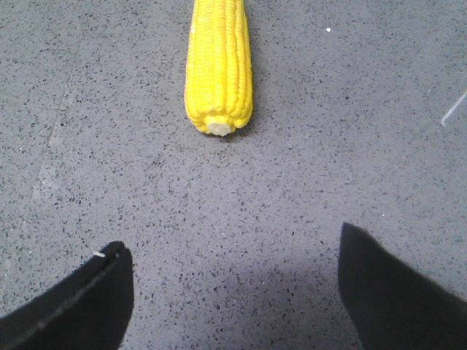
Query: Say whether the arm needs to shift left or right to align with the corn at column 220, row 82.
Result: Left
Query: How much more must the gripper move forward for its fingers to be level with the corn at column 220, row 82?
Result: 16.2 centimetres
